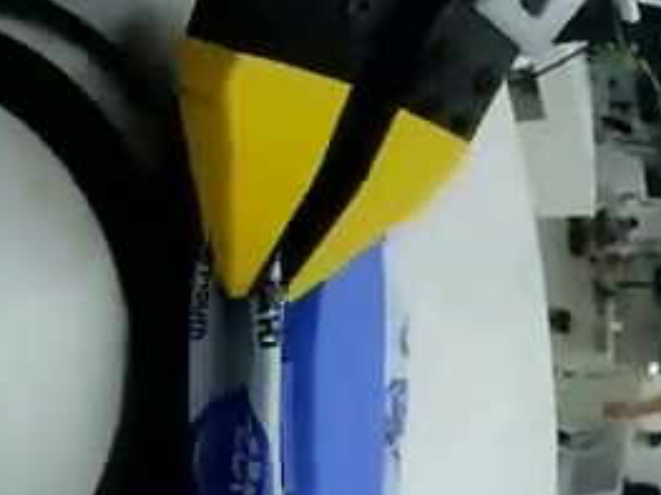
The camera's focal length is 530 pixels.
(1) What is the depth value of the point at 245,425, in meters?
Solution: Around 0.10 meters.
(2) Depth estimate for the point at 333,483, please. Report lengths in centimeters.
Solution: Its depth is about 13 centimeters.
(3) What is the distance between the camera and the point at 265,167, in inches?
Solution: I'd estimate 3 inches.
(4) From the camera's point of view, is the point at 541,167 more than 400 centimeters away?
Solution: No.
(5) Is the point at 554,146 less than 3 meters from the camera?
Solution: Yes.
